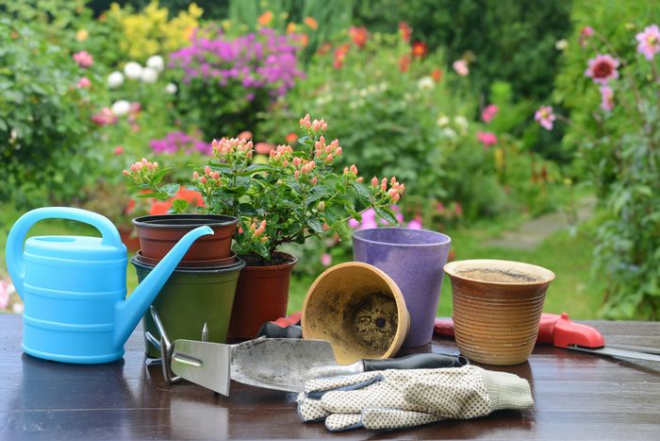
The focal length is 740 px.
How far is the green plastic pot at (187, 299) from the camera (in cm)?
136.3
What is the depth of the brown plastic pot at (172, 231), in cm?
136.2
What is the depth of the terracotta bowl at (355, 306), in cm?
146.9
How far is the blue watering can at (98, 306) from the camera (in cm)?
135.0
